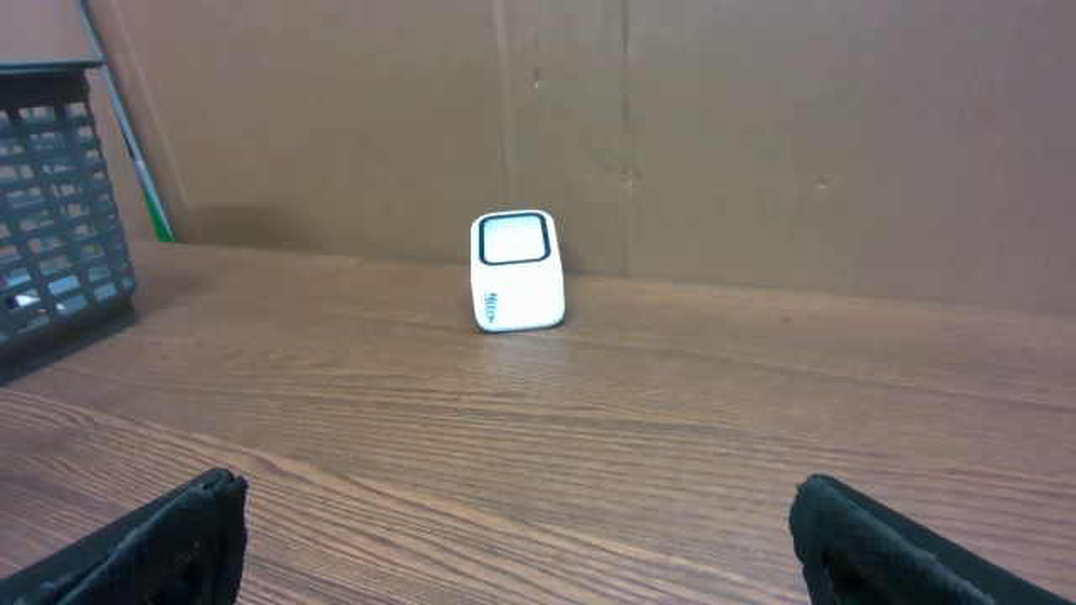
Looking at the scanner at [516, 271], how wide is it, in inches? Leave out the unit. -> 3.6
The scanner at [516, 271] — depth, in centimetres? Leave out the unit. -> 52.8
